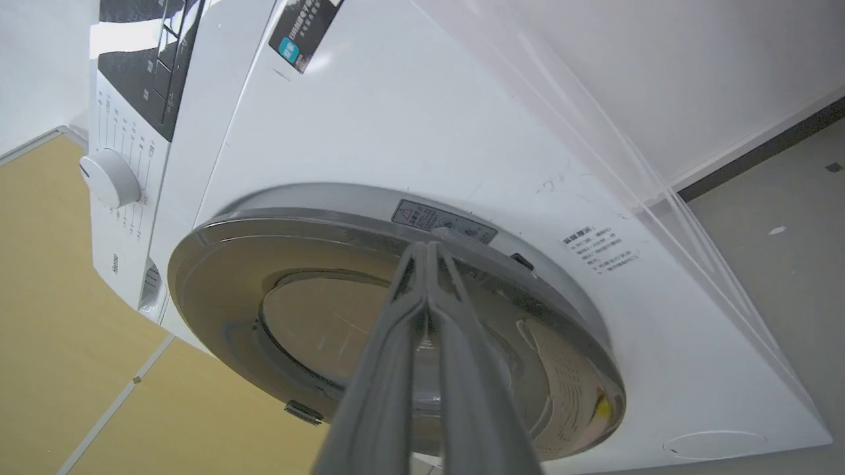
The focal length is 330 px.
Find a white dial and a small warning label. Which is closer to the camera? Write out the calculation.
White dial: pixel (108, 177), depth ≈ 30.3 cm
Small warning label: pixel (444, 221), depth ≈ 23.4 cm
Compare the depths: 23.4 < 30.3
Answer: small warning label
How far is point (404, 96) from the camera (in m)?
0.19
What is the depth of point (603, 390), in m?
0.26
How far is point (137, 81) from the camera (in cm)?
24.3
